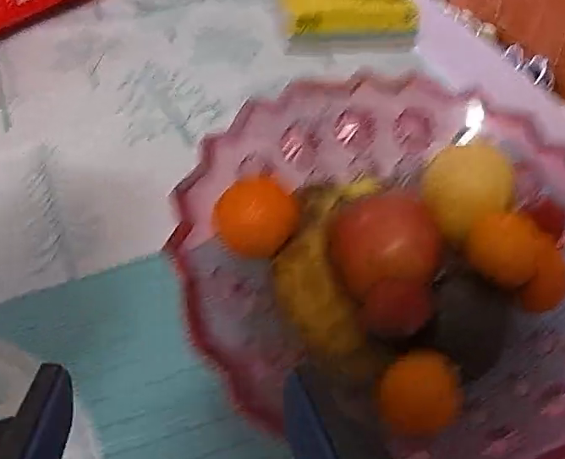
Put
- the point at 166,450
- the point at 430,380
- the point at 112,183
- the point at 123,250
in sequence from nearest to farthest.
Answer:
the point at 430,380, the point at 166,450, the point at 123,250, the point at 112,183

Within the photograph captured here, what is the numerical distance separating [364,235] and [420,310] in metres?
0.05

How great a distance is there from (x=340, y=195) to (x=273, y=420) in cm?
15.8

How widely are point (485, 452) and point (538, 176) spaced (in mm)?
195

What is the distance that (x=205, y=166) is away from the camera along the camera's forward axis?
0.29m

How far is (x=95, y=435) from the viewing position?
0.815 feet

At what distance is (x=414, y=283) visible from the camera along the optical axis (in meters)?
0.24

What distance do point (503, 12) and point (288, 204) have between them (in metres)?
2.07

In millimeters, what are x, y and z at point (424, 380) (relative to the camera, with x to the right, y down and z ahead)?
(65, 66, 218)

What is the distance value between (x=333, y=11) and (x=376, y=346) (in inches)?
12.99

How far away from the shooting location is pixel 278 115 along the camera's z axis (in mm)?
325

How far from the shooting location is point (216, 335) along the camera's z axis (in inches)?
8.68

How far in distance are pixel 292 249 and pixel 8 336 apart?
7.07 inches

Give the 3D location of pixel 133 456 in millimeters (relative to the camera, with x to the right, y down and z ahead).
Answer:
(-74, 119, 244)

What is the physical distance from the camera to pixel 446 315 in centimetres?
25.0

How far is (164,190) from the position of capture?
14.27 inches

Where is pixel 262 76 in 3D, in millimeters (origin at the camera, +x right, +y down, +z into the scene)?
(-15, -138, 456)

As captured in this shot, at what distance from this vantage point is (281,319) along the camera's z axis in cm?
26.6

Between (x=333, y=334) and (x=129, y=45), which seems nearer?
(x=333, y=334)

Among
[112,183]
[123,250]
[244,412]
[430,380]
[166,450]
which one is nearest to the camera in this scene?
[244,412]

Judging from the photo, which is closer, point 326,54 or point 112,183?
point 112,183

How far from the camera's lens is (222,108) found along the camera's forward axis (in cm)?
42.4
